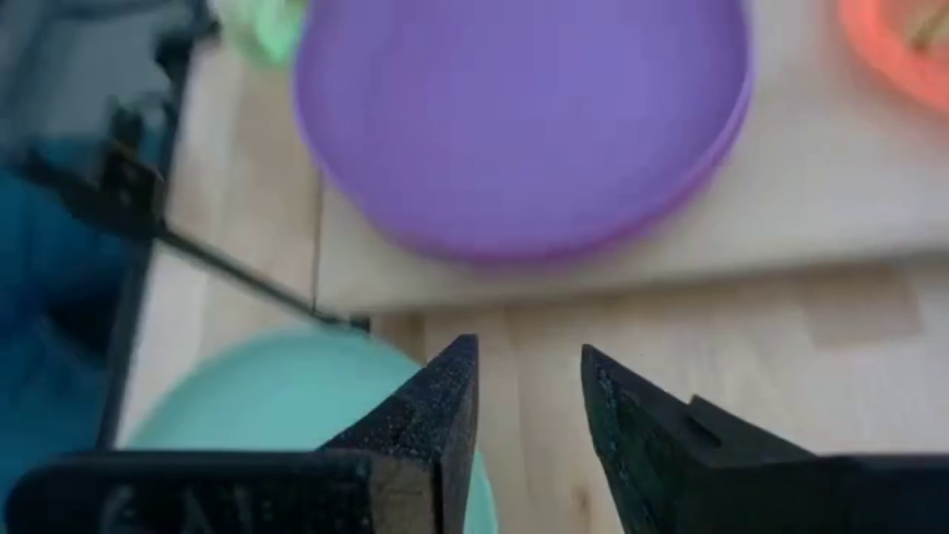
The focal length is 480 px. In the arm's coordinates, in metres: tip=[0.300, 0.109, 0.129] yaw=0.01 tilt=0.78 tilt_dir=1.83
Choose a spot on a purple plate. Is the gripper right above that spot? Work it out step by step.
Purple plate: pixel (519, 123)
Spot straight below the gripper: (569, 411)
Offset right in the image ≈ -0.010 m
Offset up in the image ≈ 0.120 m
Image right, in the arm's axes = (cos(yaw), sin(yaw)) = (cos(0.01), sin(0.01)) = (1.000, 0.010)
Image up, in the arm's axes = (-sin(yaw), cos(yaw)) = (-0.010, 1.000)
Move = offset right × image right + offset up × image up = -0.010 × (1.000, 0.010) + 0.120 × (-0.010, 1.000) = (-0.011, 0.120) m
Goal = tip + move = (0.300, 0.109) + (-0.011, 0.120) = (0.289, 0.229) m
Length of the move = √((-0.011)² + 0.120²) = 0.121 m
Lined up (within 0.02 m)? 0.121 ≥ 0.02, so no
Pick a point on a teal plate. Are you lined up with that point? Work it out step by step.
Teal plate: pixel (291, 386)
Spot straight below the gripper: (569, 411)
Offset right in the image ≈ -0.143 m
Offset up in the image ≈ 0.014 m
Image right, in the arm's axes = (cos(yaw), sin(yaw)) = (cos(0.01), sin(0.01)) = (1.000, 0.010)
Image up, in the arm's axes = (-sin(yaw), cos(yaw)) = (-0.010, 1.000)
Move = offset right × image right + offset up × image up = -0.143 × (1.000, 0.010) + 0.014 × (-0.010, 1.000) = (-0.143, 0.013) m
Goal = tip + move = (0.300, 0.109) + (-0.143, 0.013) = (0.157, 0.122) m
Length of the move = √((-0.143)² + 0.013²) = 0.144 m
Lined up (within 0.02 m)? 0.144 ≥ 0.02, so no
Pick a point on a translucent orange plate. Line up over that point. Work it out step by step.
Translucent orange plate: pixel (884, 22)
Spot straight below the gripper: (569, 411)
Offset right in the image ≈ 0.163 m
Offset up in the image ≈ 0.171 m
Image right, in the arm's axes = (cos(yaw), sin(yaw)) = (cos(0.01), sin(0.01)) = (1.000, 0.010)
Image up, in the arm's axes = (-sin(yaw), cos(yaw)) = (-0.010, 1.000)
Move = offset right × image right + offset up × image up = 0.163 × (1.000, 0.010) + 0.171 × (-0.010, 1.000) = (0.161, 0.173) m
Goal = tip + move = (0.300, 0.109) + (0.161, 0.173) = (0.461, 0.282) m
Length of the move = √(0.161² + 0.173²) = 0.236 m
Lined up before moving (within 0.02 m)? 0.236 ≥ 0.02, so no
